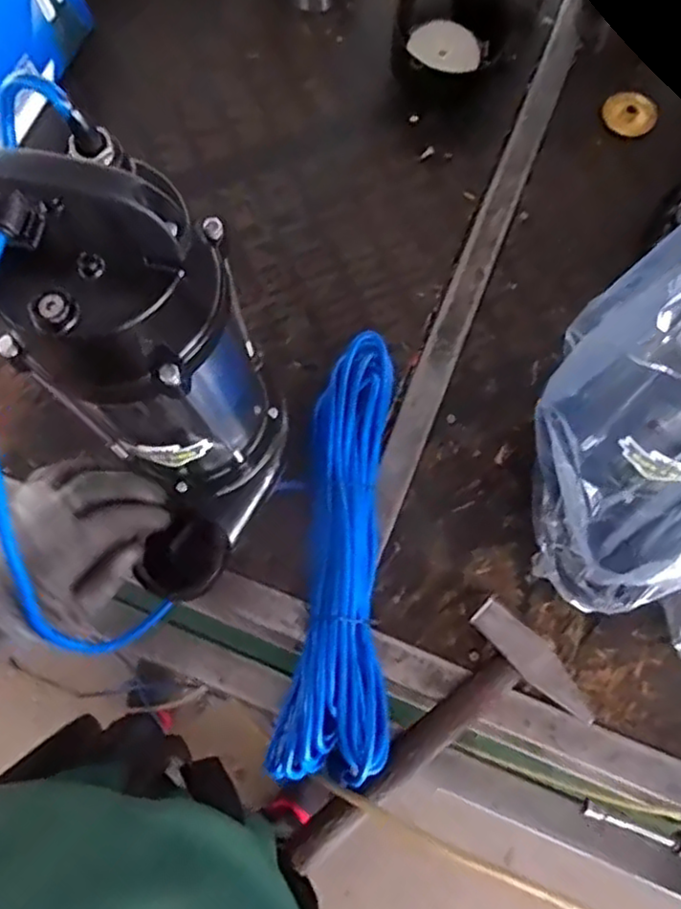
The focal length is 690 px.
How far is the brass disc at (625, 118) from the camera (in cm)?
77.3
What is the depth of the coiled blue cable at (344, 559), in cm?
61.7
